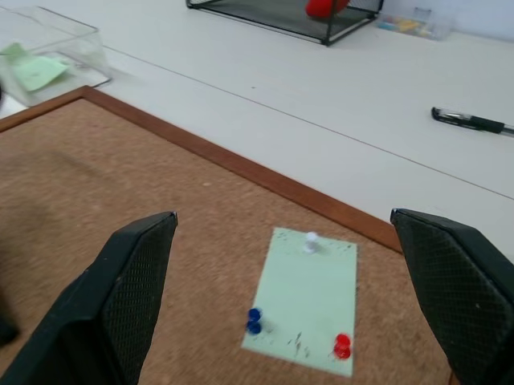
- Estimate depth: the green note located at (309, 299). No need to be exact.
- Seen from the camera, the green note located at (309, 299) lies at a depth of 16 centimeters.
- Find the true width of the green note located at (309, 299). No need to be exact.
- The green note located at (309, 299) has a width of 5 centimeters.
